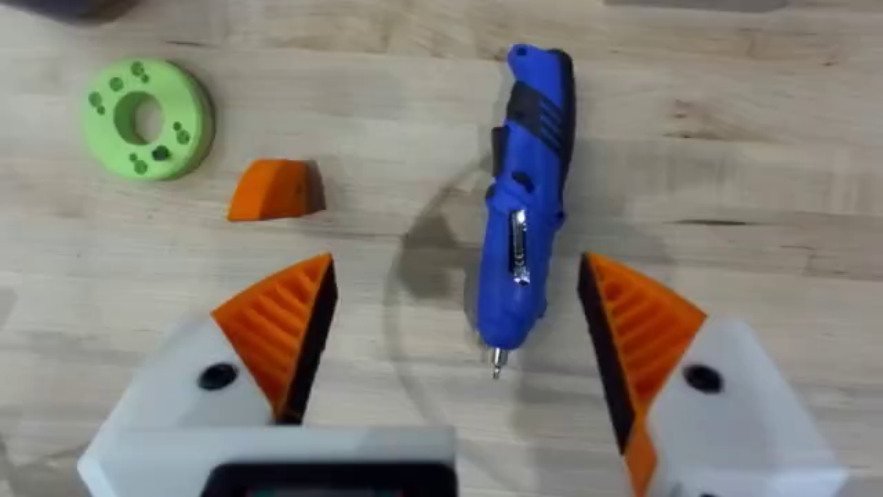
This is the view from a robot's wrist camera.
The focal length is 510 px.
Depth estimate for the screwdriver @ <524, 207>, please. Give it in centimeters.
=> about 32.6 centimeters
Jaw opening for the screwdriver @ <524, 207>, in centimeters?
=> about 5.3 centimeters
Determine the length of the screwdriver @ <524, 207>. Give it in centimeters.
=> about 21.8 centimeters
